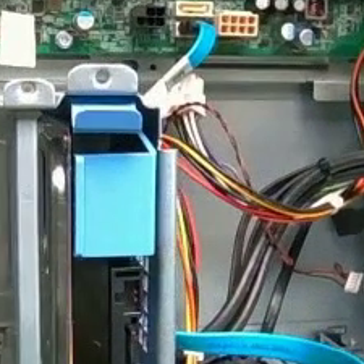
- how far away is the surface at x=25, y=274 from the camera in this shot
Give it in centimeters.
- around 16.2 centimeters
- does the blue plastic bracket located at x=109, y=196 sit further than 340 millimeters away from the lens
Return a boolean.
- false
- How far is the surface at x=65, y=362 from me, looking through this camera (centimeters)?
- around 16.9 centimeters
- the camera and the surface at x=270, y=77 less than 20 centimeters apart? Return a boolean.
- false
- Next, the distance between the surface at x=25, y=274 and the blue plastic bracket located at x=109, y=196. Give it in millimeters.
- around 30 millimeters
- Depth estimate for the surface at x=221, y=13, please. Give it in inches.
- around 11.7 inches
